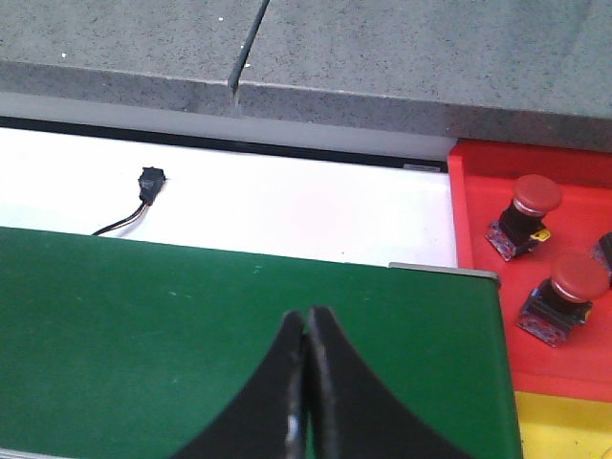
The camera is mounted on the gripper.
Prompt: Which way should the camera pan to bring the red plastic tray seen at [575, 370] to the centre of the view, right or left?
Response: Right.

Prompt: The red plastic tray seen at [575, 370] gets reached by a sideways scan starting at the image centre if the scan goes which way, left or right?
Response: Right.

